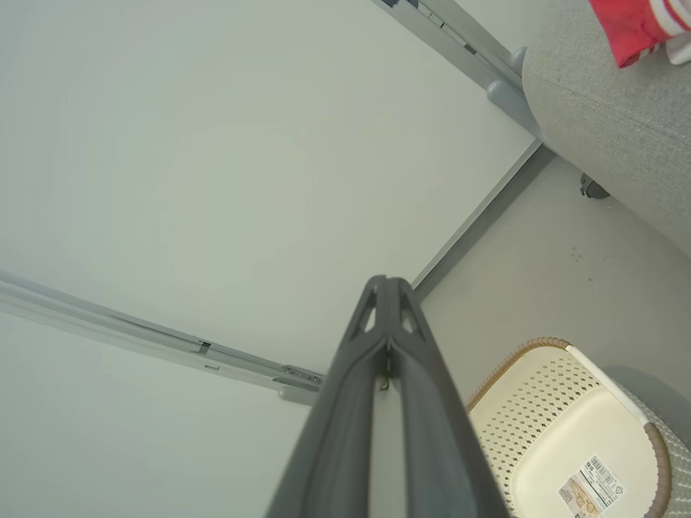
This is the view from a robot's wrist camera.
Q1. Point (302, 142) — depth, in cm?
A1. About 73.6 cm from the camera.

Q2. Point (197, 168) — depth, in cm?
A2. About 77.1 cm from the camera.

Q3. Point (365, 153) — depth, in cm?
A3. About 74.8 cm from the camera.

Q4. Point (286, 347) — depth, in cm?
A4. About 109.9 cm from the camera.

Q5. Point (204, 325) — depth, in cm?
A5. About 104.2 cm from the camera.

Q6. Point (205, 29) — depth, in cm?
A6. About 62.5 cm from the camera.

